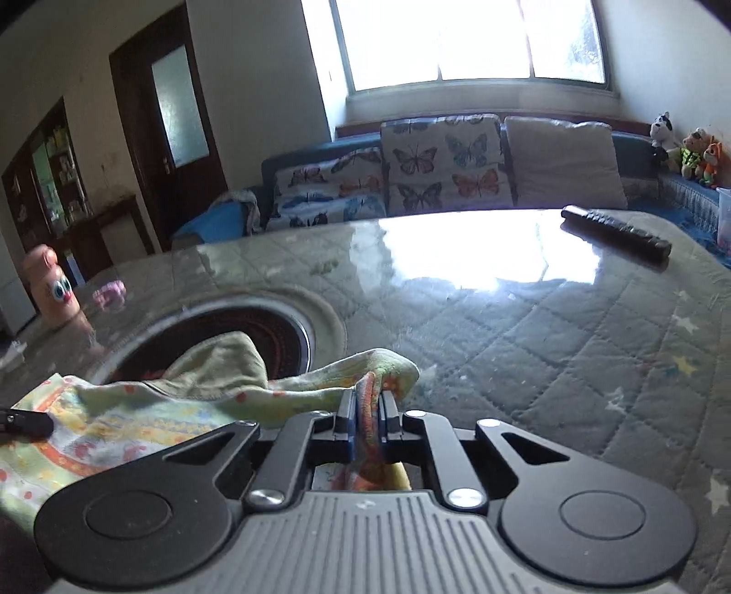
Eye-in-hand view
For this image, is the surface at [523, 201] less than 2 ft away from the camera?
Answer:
No
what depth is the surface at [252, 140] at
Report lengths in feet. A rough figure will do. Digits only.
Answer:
6
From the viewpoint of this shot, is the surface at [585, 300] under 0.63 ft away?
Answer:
No
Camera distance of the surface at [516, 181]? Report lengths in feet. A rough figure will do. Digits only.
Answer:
5
